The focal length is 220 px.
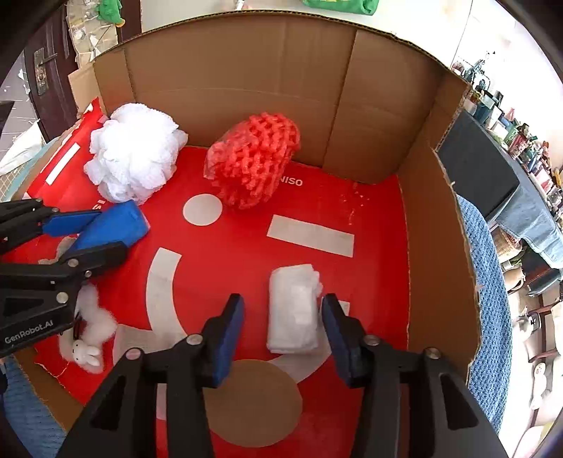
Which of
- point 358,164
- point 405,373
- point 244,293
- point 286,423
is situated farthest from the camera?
point 358,164

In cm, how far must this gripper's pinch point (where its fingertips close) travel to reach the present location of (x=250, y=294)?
2.2

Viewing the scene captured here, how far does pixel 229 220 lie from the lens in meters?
0.16

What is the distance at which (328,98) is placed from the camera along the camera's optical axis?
0.434 ft

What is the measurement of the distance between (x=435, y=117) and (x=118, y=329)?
0.26 meters

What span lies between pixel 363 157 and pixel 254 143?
96 mm

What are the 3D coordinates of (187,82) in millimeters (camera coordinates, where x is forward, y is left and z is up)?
(137, 84, 142)

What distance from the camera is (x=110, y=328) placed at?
0.315 feet

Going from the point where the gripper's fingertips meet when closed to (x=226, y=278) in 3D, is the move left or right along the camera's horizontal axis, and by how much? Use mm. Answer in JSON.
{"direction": "left", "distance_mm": 37}

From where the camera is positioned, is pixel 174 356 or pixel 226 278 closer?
pixel 174 356

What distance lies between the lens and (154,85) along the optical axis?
138 millimetres

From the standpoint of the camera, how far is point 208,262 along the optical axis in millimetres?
139

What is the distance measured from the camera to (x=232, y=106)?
0.15 meters

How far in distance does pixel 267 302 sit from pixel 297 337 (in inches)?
1.28

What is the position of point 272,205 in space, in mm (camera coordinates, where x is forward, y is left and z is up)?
(169, 8, 31)

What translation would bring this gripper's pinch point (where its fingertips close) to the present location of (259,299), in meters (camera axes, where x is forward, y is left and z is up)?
(0.001, 0.015, 0.002)

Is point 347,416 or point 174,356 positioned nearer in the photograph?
point 174,356

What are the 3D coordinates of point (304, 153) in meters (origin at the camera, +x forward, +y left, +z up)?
(0.181, -0.020, 0.082)

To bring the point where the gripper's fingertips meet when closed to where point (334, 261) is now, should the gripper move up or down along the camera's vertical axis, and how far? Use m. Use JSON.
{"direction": "up", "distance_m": 0.024}

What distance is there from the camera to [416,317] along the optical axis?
98mm

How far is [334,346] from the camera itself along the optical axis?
0.296ft

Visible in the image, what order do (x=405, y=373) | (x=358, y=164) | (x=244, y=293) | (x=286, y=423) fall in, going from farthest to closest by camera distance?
(x=358, y=164) > (x=244, y=293) > (x=286, y=423) > (x=405, y=373)

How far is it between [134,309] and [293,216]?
134 millimetres

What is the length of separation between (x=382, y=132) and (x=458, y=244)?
0.11 m

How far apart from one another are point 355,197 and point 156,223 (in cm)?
16.8

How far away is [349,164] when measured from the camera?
176mm
